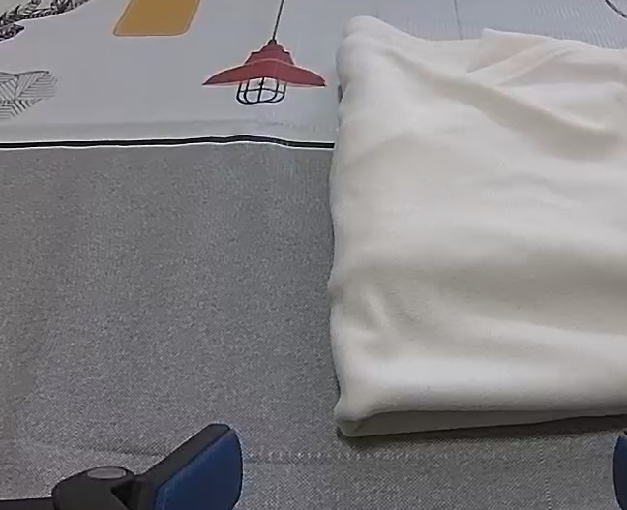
**Find which of the spot at x=361, y=451 and the spot at x=69, y=145 lies farther from the camera.**
spot at x=69, y=145

**I want to know how far the spot at x=617, y=208 is from the camera. Measure in mm. Roughly is fine. Number only.**
312

**Tell me how far into the scene the spot at x=526, y=383 sits, measured from the camera. Measure in mm. Roughly is fine. Number only.**
275

**How much distance separates the camera from the spot at x=430, y=184 in mm? Roughly is fine. Number only.**
327

**Estimate the distance from the camera to the spot at x=361, y=417. Measure in mm. Roughly is fine. Number only.**
275

**Estimate the distance that separates the spot at x=617, y=208 and the spot at x=526, y=383. Measure in mm. Roughly is fine. Number only.**
99

